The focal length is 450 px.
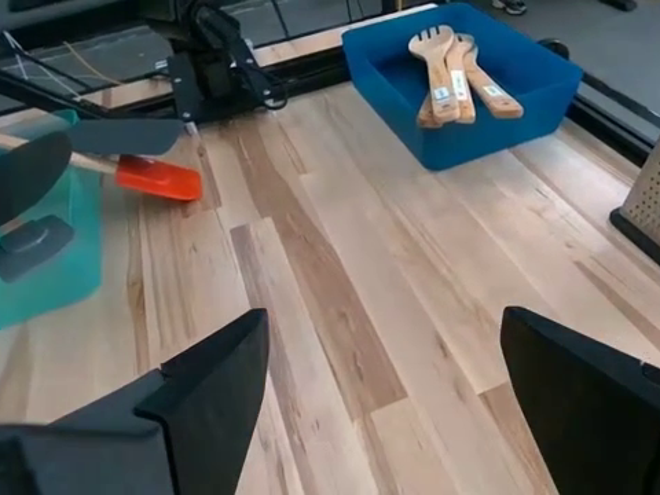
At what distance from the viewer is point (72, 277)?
0.398 meters

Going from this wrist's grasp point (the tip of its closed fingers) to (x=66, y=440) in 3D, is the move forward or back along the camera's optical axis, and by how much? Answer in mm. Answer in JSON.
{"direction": "back", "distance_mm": 67}

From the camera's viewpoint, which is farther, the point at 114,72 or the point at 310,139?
the point at 114,72

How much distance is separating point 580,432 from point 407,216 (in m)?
0.367

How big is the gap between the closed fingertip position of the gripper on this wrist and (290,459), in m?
0.228

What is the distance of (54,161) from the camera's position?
1.346 ft

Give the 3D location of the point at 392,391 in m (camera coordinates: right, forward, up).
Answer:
(0.045, 0.318, -0.103)

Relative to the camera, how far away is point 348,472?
0.286 meters

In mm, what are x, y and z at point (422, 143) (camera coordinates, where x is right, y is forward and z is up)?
(96, 452, 106)

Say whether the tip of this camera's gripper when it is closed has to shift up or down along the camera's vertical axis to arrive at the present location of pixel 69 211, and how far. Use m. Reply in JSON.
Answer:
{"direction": "up", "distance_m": 0.050}

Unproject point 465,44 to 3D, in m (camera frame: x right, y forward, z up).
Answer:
(0.176, 0.566, 0.263)

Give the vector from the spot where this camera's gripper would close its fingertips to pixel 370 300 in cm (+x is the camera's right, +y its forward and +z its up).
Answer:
(1.9, 26.5, -2.6)

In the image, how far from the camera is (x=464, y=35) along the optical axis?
591mm

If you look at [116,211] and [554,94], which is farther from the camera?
[116,211]

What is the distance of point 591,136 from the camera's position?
0.478 m

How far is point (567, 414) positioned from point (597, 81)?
8.122 feet

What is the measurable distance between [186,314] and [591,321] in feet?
1.087

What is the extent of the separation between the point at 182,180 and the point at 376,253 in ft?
0.755

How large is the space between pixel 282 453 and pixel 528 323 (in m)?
0.252

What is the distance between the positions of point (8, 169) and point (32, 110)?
40.1 centimetres

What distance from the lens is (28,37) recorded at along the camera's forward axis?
0.837m

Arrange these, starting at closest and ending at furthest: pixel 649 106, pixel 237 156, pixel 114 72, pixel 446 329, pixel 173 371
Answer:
pixel 173 371 → pixel 446 329 → pixel 237 156 → pixel 649 106 → pixel 114 72

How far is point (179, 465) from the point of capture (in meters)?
0.063

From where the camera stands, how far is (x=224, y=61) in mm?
576

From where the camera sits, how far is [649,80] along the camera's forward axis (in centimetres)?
201.3

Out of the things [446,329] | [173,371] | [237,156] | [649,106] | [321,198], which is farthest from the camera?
[649,106]

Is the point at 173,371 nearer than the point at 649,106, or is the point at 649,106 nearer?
the point at 173,371
